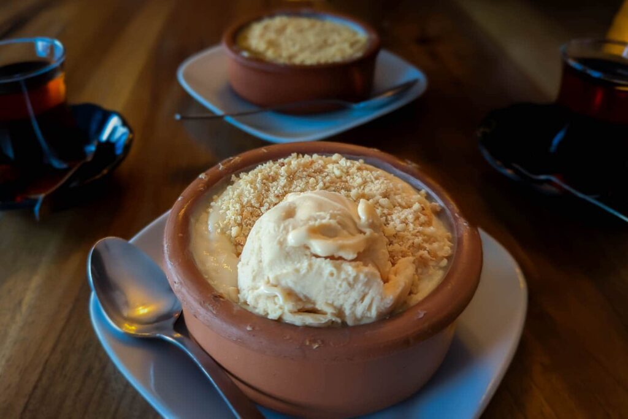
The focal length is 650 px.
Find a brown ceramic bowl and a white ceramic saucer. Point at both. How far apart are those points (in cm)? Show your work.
Brown ceramic bowl: at (298, 76), depth ≈ 39.9 cm
White ceramic saucer: at (291, 127), depth ≈ 40.8 cm
Gap across the image ≈ 3.1 cm
Depth gap = 40.8 - 39.9 = 0.9 cm
Straight-line distance = √(gap across the image² + depth gap²) = √(3.1² + 0.9²) = 3.2 cm
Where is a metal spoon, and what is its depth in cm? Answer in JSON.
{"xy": [308, 103], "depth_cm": 40.6}
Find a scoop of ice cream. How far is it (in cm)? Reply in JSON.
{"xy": [321, 262], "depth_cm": 24.3}
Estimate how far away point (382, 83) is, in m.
0.454
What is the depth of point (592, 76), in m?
0.350
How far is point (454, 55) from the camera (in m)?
0.505
